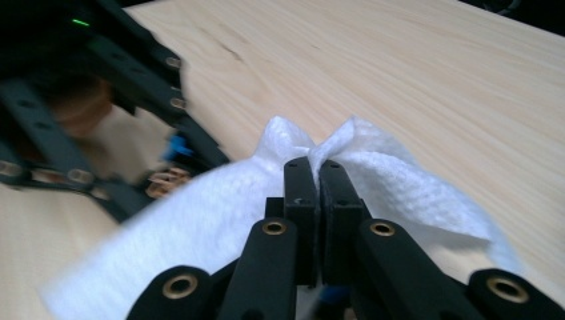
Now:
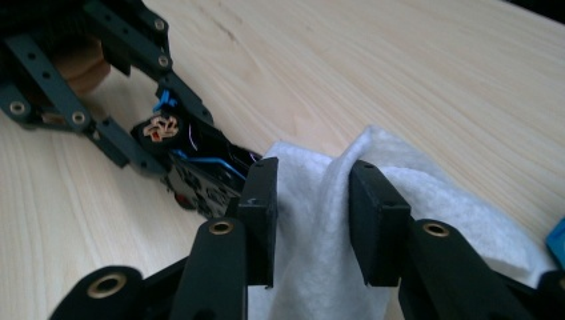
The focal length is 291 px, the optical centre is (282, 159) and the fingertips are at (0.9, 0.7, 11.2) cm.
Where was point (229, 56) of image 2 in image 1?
[237, 78]
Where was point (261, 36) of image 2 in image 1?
[268, 56]
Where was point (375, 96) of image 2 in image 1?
[389, 113]
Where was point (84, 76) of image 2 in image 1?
[83, 118]
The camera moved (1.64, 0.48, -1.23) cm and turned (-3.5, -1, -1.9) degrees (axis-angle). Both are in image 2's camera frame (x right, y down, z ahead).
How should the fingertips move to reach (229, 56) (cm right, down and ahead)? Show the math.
Match in image 1: (237, 78)
Lens distortion: small
Without the rotation = (237, 78) rotated by (3.5, 1, 1.9) degrees = (244, 57)
Shift in x = 244 - 229 = 15 px
Pixels from centre = 244 - 282 = -38 px
Depth = (focal length * move right - pixels from centre * move ahead) / shift = (291 * 1.64 - (-38) * (-1.23)) / 15 = (477.24 - 46.74) / 15 = 430.5 / 15 = 28.7 cm
Right of the camera = (x - centre x) * depth / focal length = (229 - 282) * 28.7 / 291 = -5.2 cm
Down from the camera = (y - centre y) * depth / focal length = (56 - 159) * 28.7 / 291 = -10.2 cm
Offset = (right, down, depth) - fingertips = (-5.2, -10.2, 28.7) - (0.9, 0.7, 11.2) = (-6.1, -10.9, 17.5) cm
Between the fingers? no
